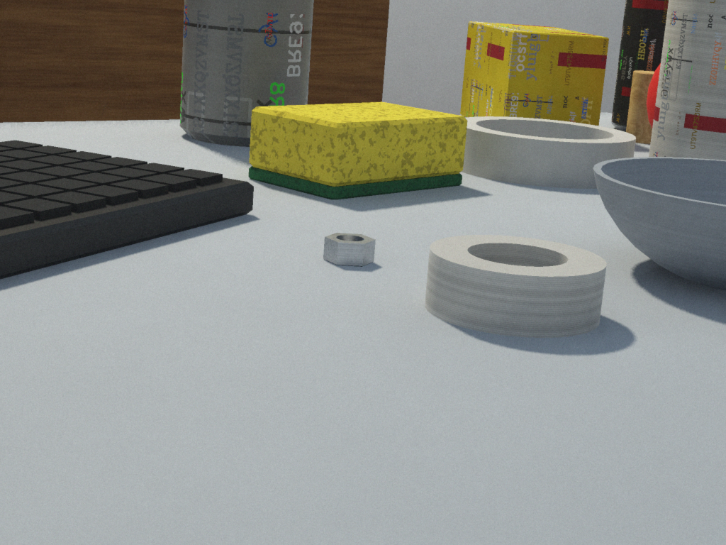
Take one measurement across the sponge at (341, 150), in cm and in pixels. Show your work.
Real size: about 10.8 cm
Opposite edges: (249, 154), (464, 146)
Size in pixels = sqrt((464 - 249)^2 + (154 - 146)^2) = 215 px
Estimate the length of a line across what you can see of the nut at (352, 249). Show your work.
Real size: about 1.8 cm
Opposite edges: (324, 248), (374, 251)
Size in pixels = sqrt((374 - 324)^2 + (251 - 248)^2) = 50 px
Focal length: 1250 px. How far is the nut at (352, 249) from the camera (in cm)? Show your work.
Distance = focal length * real size / size in pixels = 1250 * 1.8 / 50 = 45.0 cm
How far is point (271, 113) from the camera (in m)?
0.589
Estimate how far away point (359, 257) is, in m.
0.446
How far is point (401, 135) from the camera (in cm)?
59.0
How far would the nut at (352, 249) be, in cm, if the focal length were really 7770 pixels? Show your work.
Distance = focal length * real size / size in pixels = 7770 * 1.8 / 50 = 279.7 cm
